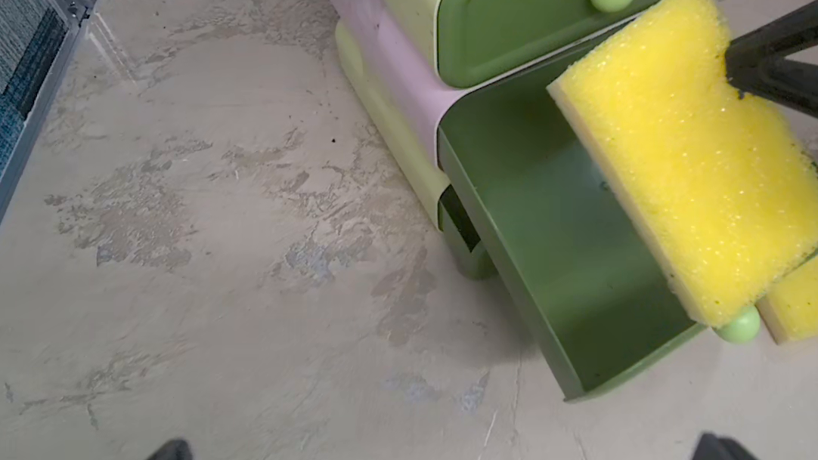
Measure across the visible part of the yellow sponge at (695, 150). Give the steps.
Real size: about 10.8 cm
Endpoints: (621, 31), (776, 279)
Size in pixels = sqrt((776 - 621)^2 + (279 - 31)^2) = 292 px
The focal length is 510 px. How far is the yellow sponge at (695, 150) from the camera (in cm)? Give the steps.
Distance from the camera = focal length * real size / size in pixels = 510 * 10.8 / 292 = 18.9 cm
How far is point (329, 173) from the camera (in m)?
0.435
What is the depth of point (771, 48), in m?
0.186
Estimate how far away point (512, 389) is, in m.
0.337
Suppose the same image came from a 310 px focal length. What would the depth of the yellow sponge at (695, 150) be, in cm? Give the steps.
Distance from the camera = focal length * real size / size in pixels = 310 * 10.8 / 292 = 11.5 cm
